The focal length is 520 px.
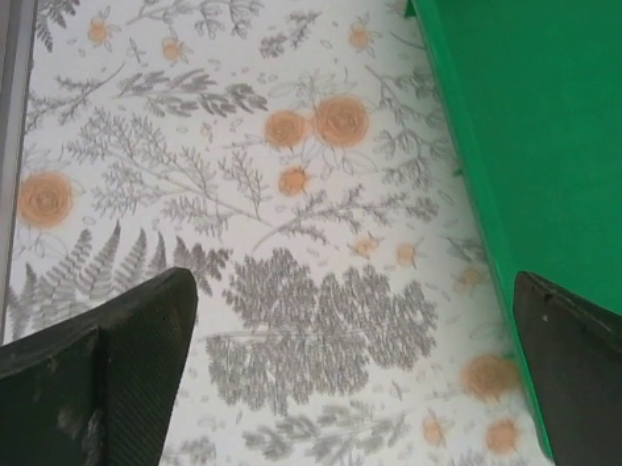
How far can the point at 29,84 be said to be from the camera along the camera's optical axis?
388 millimetres

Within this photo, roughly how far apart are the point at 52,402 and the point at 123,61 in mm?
355

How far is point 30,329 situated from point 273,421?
0.575ft

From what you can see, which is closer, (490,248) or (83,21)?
(490,248)

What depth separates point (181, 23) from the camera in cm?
38.6

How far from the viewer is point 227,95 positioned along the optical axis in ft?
1.235

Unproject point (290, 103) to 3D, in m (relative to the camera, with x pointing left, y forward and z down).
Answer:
(0.015, 0.373, -0.094)

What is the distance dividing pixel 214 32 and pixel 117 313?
32.5cm

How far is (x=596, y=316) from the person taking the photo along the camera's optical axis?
103 millimetres

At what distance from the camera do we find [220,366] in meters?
0.351

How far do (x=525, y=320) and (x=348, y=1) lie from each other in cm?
31.6

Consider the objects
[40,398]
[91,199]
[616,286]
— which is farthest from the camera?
[91,199]

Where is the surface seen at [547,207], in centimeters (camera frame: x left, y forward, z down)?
(-16.6, 35.0, -1.8)

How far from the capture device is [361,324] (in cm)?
34.9

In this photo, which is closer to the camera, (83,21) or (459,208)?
(459,208)

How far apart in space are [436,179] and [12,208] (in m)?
0.302

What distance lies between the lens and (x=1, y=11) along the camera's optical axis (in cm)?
41.7

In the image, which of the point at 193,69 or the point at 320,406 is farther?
the point at 193,69

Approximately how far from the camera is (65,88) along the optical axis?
0.384 m

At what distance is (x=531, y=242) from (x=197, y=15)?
29.5 cm

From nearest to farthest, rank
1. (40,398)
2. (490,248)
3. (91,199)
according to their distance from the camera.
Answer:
(40,398), (490,248), (91,199)

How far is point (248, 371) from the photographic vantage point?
0.349m

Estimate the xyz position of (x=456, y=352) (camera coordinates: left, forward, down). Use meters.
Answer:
(-0.098, 0.343, 0.080)
